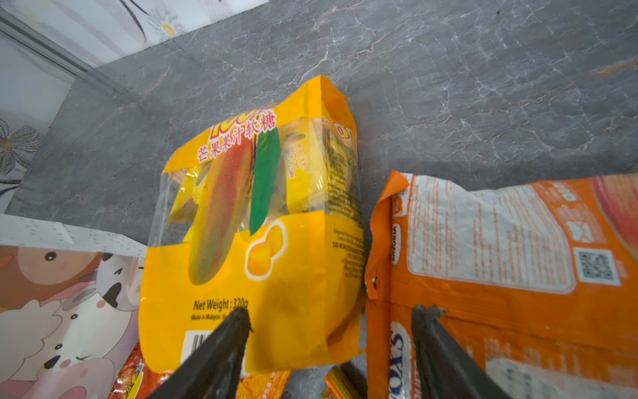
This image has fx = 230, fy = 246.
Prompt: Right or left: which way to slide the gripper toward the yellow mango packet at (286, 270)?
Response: The yellow mango packet at (286, 270)? left.

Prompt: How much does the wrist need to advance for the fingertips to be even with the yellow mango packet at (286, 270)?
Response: About 1.2 centimeters, forward only.

